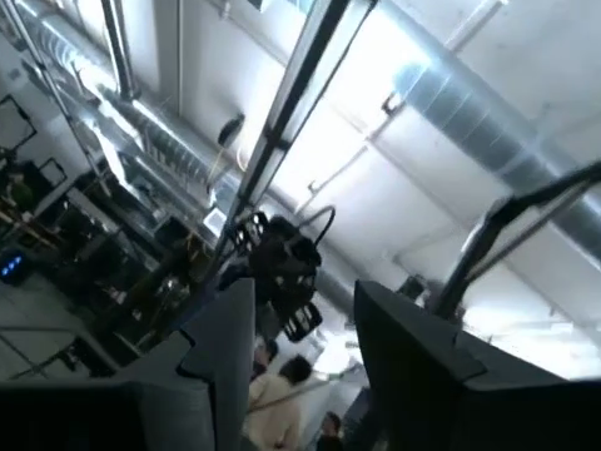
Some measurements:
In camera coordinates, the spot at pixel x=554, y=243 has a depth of 7.2 feet.
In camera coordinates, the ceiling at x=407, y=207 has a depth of 8.3 feet.
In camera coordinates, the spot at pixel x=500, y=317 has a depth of 9.4 feet.
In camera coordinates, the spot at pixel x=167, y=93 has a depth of 10.1 feet.
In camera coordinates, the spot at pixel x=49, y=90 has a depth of 11.9 feet.
